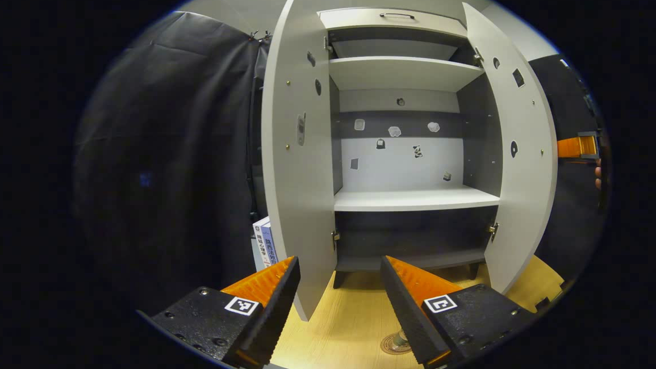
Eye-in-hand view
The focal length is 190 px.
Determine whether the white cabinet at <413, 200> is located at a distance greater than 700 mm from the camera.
no
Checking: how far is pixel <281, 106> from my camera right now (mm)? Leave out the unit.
191
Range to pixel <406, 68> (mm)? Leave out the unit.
406
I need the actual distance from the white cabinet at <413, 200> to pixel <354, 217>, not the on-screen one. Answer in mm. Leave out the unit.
302
